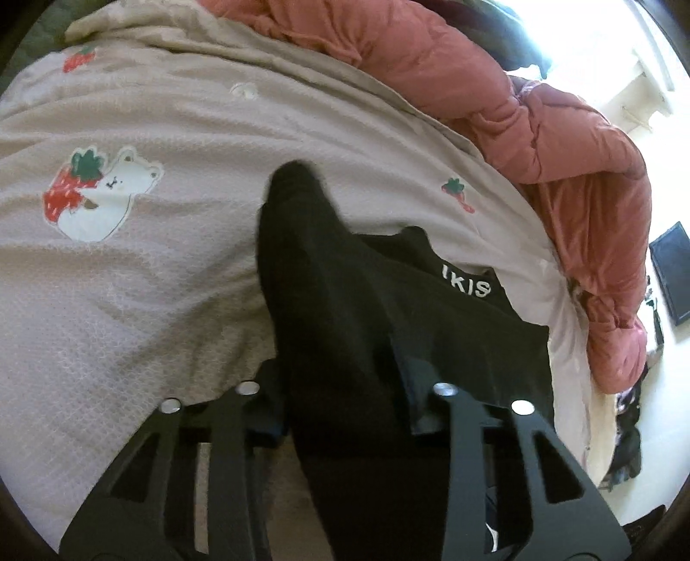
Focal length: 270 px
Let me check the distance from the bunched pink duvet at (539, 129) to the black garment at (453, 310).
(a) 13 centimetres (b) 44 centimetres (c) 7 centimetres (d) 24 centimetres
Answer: b
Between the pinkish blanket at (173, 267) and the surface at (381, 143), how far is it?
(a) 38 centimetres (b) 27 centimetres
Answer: b
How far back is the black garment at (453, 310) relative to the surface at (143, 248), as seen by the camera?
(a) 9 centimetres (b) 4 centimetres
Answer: a
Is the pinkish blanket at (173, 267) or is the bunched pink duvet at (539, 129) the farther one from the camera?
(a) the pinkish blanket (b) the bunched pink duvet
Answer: b
